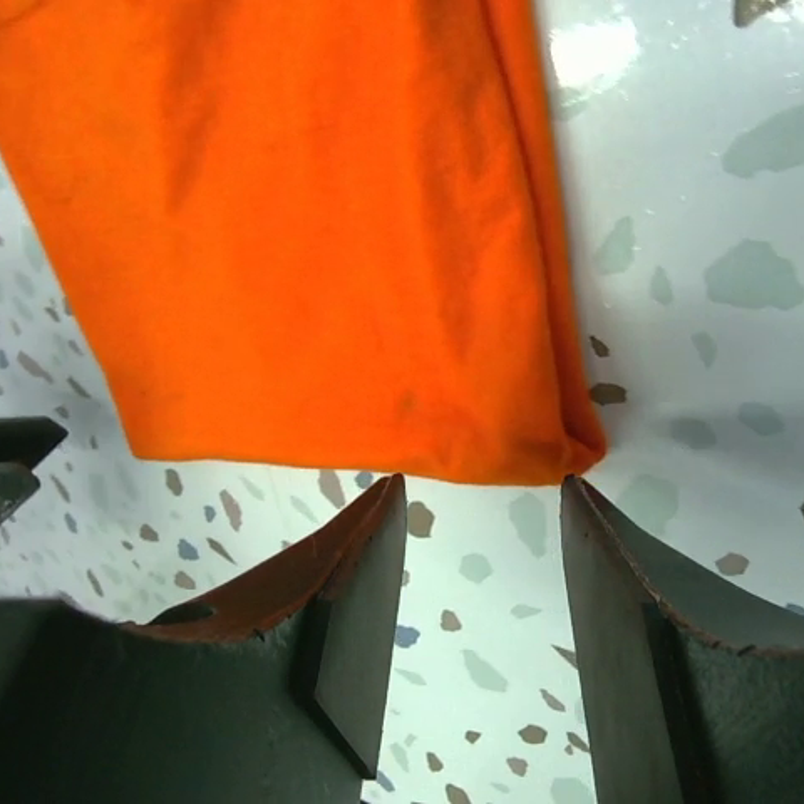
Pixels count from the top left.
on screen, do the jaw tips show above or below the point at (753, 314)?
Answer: below
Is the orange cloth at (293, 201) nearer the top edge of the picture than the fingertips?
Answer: yes
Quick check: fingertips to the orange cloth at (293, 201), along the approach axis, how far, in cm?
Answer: 7.9 centimetres
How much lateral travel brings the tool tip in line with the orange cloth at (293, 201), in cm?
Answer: left 5.2 centimetres
